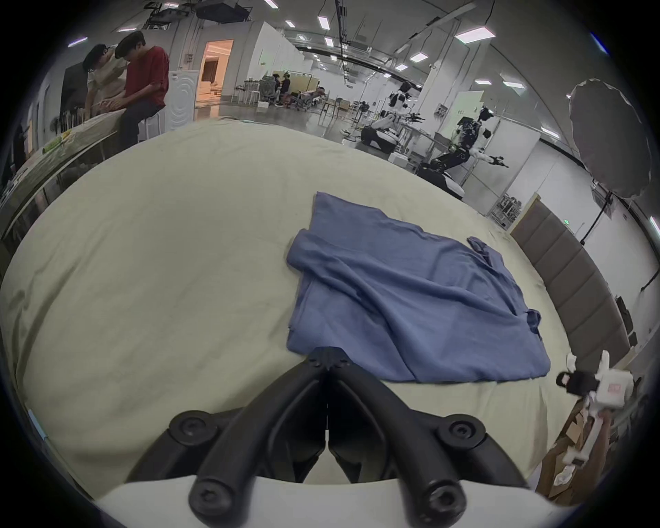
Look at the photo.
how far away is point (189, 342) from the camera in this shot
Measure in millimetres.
Roughly 127 mm.
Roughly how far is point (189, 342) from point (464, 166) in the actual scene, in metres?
Roughly 4.153 m.
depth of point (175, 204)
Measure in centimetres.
Roughly 22.6 cm.
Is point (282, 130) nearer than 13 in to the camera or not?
Nope.
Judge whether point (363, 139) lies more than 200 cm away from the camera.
Yep.
